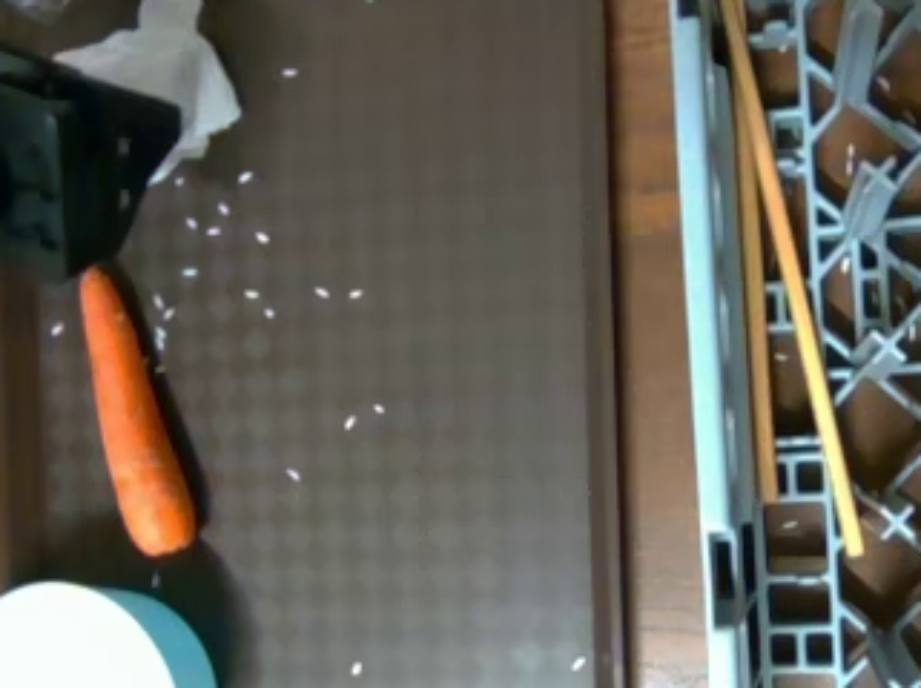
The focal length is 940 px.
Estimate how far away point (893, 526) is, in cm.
35.3
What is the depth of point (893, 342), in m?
0.348
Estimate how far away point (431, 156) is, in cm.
40.5
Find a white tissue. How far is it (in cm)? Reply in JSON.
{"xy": [162, 61], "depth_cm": 41.0}
